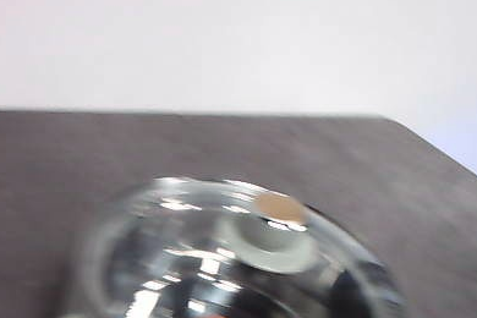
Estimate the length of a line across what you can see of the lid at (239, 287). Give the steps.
Actual size ≈ 23.5 cm
Endpoints: (79, 277), (398, 298)
Size in the image = √((398 − 79)² + (298 − 277)²) = 320 px
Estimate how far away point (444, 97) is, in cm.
130.1
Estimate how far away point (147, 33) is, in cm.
81.4
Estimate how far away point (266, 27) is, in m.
0.916
